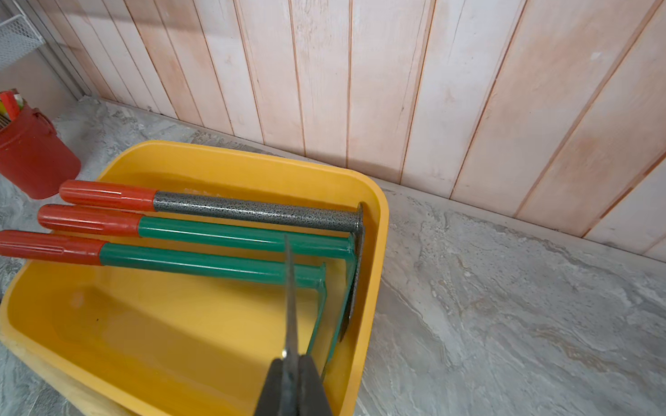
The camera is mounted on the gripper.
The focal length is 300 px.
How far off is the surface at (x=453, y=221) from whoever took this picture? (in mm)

Depth: 370 mm.

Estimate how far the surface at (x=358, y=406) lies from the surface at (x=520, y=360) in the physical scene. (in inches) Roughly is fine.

It comes to 6 in.

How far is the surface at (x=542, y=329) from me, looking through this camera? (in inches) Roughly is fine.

Somewhere near 12 in.

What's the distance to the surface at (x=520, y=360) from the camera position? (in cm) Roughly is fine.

Looks like 29 cm.

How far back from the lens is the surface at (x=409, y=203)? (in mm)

Maybe 387 mm.

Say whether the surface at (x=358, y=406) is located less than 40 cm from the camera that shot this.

yep

